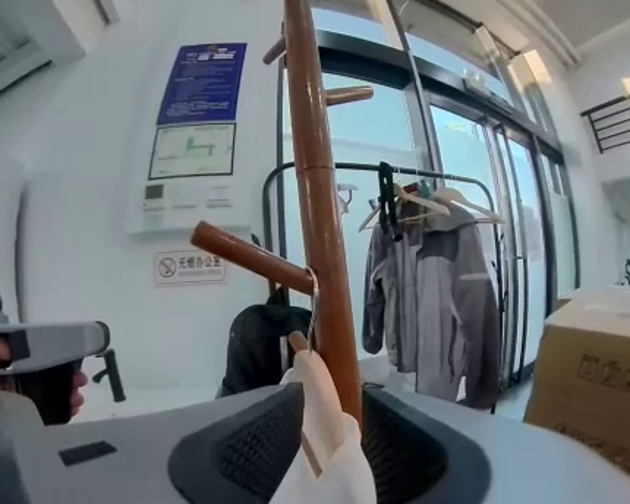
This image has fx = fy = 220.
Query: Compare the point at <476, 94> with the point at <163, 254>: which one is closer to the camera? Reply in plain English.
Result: The point at <476, 94> and the point at <163, 254> differ in depth, and the closer of them is the point at <163, 254>.
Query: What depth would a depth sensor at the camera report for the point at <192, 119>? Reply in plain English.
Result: The camera is separated from the point at <192, 119> by 69.8 cm.
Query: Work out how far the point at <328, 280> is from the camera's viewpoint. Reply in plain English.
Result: Seen from the camera, the point at <328, 280> lies at a depth of 16.1 cm.
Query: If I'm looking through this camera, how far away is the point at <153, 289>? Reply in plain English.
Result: The image puts the point at <153, 289> at a depth of 66.2 cm.
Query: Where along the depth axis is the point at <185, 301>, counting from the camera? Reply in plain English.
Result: From the viewpoint of this photo, the point at <185, 301> is 68.0 cm away.
